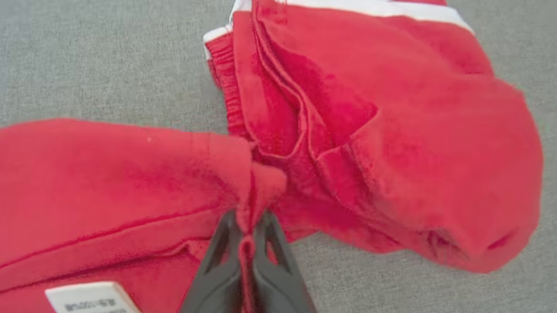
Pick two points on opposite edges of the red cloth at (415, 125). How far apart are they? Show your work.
Actual span ≈ 14.6 cm
Edges: (222, 90), (541, 149)
Span in the image = sqrt((541 - 222)^2 + (149 - 90)^2) = 324 px
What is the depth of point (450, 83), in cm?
17.5
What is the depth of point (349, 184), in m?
0.134
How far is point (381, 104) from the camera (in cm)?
14.1
